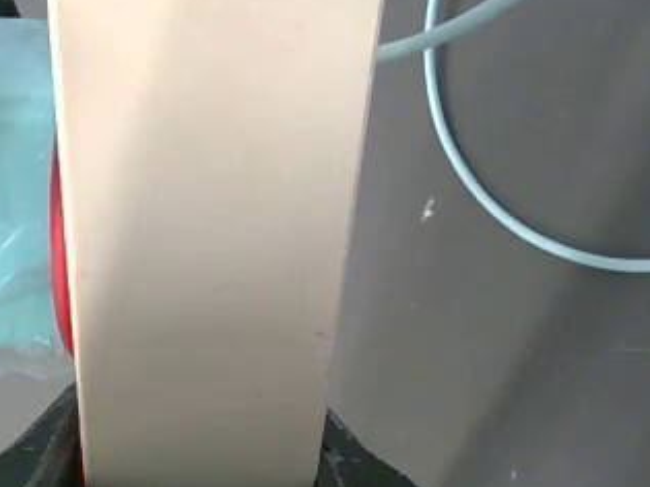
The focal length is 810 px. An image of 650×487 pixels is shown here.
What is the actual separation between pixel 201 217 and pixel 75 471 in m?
0.044

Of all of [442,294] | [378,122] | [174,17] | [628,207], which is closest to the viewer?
[174,17]

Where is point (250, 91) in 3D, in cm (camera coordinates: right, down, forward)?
(-0.7, -1.4, 7.5)

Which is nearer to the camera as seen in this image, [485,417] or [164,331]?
[164,331]

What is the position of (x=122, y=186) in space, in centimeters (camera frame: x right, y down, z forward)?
(-2.0, -0.6, 7.7)

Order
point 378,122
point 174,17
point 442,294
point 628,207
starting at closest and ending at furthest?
point 174,17 < point 628,207 < point 442,294 < point 378,122

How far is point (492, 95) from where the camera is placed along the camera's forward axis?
24.1 cm

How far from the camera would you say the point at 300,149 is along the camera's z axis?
0.079 metres

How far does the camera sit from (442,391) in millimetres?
235

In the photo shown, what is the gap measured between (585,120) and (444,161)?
40 millimetres

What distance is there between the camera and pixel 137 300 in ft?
0.272

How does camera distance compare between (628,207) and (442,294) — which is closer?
(628,207)

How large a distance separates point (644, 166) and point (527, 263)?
37mm

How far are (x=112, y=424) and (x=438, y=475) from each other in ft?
0.520

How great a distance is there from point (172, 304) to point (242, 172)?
0.016 meters

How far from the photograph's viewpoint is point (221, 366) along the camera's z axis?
0.088 metres

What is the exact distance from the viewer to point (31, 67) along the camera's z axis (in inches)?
3.86

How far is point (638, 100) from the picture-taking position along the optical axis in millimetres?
217

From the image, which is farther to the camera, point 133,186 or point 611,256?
point 611,256

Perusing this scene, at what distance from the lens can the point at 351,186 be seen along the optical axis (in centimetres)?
8.2

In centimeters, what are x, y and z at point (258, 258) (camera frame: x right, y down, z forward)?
(-0.7, 0.2, 8.3)

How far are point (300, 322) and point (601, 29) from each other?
169 millimetres

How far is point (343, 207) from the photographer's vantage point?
0.272 ft
